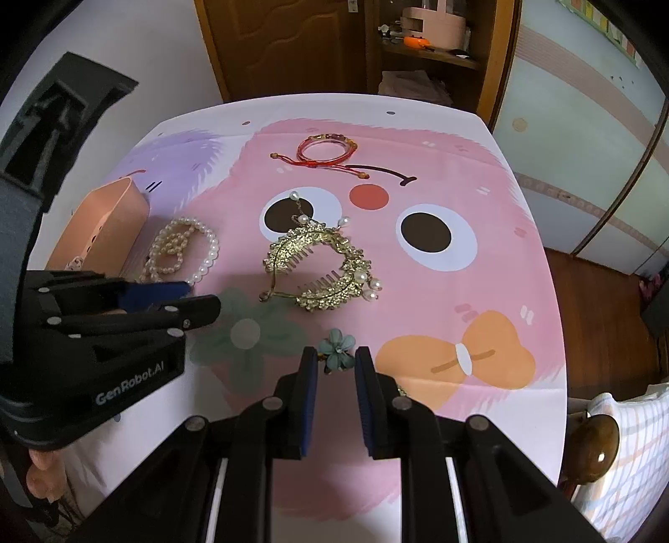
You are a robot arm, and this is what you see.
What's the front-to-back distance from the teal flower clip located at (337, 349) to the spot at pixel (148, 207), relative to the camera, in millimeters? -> 100
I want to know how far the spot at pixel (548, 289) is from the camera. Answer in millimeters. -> 158
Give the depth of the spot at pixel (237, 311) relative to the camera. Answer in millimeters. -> 163
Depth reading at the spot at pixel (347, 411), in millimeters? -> 131
